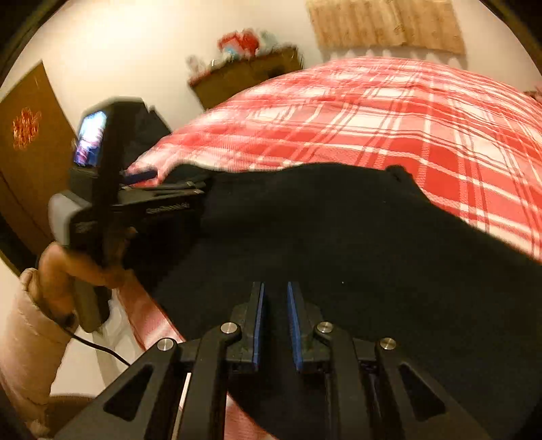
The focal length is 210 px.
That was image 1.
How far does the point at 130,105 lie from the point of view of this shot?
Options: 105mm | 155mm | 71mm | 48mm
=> 105mm
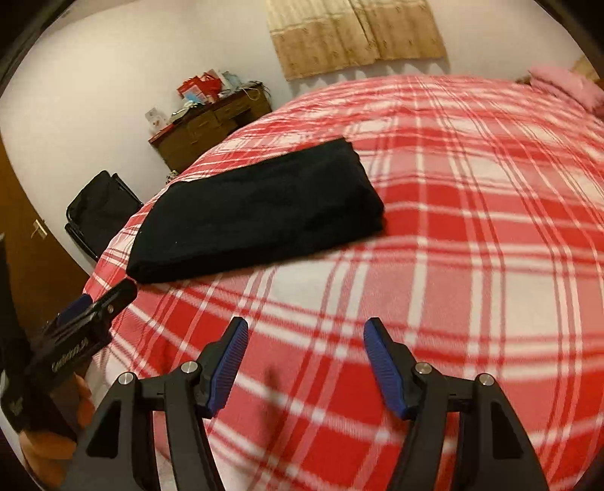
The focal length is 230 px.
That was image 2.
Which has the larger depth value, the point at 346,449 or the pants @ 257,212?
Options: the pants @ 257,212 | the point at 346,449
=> the pants @ 257,212
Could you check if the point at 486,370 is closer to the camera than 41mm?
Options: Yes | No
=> No
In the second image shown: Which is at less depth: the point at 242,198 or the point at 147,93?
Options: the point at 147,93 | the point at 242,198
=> the point at 242,198
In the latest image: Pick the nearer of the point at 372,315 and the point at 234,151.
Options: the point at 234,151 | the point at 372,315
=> the point at 372,315
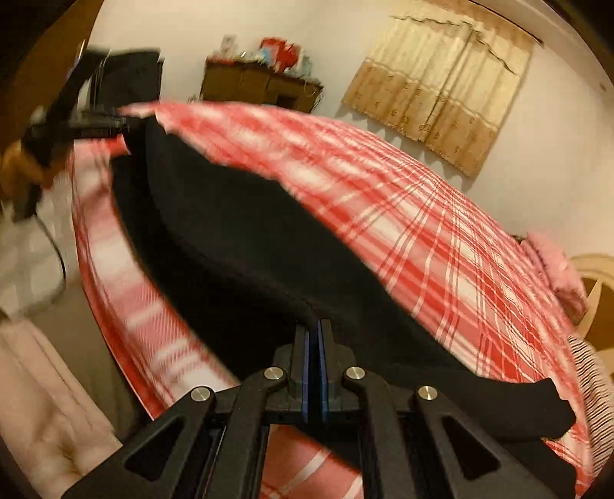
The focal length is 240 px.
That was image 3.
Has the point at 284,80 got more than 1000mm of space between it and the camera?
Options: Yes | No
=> Yes
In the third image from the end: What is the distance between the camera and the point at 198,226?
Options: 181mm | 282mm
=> 181mm
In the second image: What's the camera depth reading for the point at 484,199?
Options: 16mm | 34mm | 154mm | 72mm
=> 154mm
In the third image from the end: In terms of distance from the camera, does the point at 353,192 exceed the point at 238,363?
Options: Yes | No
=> Yes
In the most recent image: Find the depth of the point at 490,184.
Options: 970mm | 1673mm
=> 1673mm
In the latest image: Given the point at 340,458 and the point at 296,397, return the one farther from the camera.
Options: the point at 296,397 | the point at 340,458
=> the point at 340,458
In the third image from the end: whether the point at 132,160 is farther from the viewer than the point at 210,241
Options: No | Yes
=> Yes
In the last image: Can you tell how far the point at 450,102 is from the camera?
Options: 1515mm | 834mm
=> 1515mm
